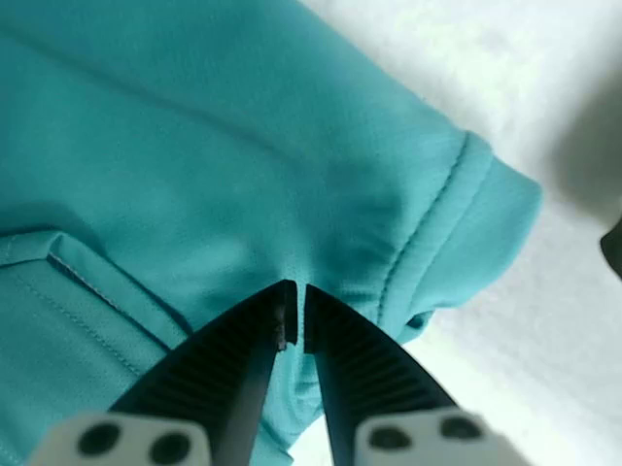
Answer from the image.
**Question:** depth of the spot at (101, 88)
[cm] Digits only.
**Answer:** 14.0

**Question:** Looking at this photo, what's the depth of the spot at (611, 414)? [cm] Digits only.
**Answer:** 17.3

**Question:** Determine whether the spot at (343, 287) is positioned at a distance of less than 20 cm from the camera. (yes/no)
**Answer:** yes

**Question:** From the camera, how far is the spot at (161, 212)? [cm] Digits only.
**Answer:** 14.9

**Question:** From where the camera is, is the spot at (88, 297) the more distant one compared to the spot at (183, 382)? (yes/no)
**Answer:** yes

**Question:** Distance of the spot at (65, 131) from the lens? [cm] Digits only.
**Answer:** 14.4

